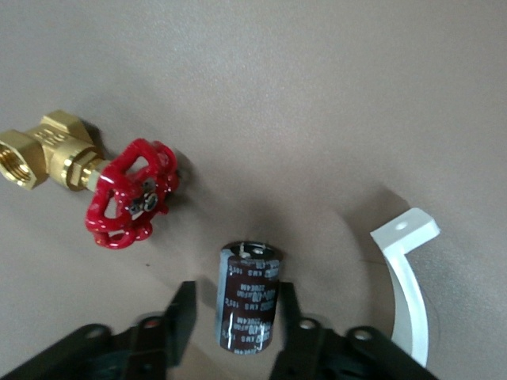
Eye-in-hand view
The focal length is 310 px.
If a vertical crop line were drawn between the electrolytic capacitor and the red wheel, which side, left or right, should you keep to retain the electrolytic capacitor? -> Right
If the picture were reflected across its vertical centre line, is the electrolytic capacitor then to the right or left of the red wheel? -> Left
